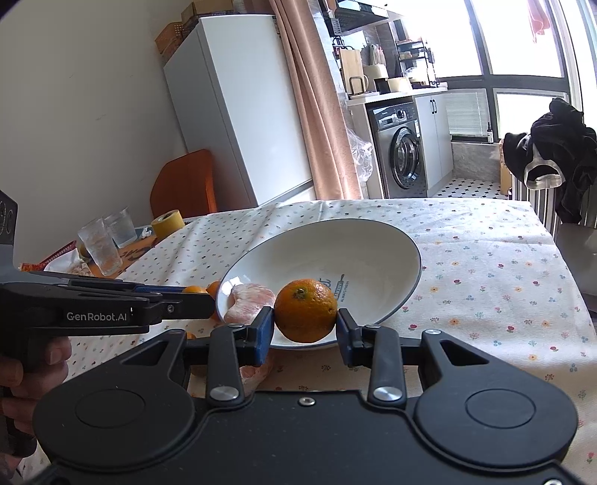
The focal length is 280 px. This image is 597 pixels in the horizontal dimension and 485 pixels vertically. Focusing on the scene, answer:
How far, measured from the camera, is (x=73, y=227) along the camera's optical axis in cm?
100.2

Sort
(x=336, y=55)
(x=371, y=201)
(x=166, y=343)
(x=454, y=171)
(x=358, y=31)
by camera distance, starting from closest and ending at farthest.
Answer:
(x=166, y=343)
(x=371, y=201)
(x=336, y=55)
(x=358, y=31)
(x=454, y=171)

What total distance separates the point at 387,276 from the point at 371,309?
0.043 metres

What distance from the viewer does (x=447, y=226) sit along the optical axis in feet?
1.134

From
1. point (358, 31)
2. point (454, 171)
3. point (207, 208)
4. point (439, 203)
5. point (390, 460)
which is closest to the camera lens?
point (390, 460)

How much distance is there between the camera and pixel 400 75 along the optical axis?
2.263 m

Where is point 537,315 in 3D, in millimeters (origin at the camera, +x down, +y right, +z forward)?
(60, 201, 175)

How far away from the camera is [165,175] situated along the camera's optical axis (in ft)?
4.183

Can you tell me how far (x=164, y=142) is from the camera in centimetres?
127.1

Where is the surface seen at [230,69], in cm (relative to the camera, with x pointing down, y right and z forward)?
(-69.9, -30.0, 90.7)

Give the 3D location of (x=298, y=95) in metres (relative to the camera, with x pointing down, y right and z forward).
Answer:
(-0.681, -0.037, 1.125)

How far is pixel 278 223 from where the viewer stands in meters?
0.483

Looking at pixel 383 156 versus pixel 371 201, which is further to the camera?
pixel 383 156

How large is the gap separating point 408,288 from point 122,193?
143.1cm

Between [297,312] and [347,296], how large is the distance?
0.482 feet

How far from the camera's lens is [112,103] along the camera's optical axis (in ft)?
3.323

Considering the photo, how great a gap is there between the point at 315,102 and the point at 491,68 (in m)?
1.923

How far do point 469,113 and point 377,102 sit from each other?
52.75 inches

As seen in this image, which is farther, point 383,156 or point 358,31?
point 358,31

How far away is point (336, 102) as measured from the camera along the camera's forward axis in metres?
1.189

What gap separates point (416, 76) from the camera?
6.937 feet

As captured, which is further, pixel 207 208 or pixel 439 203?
pixel 207 208

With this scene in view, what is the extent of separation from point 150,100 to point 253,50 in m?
0.639
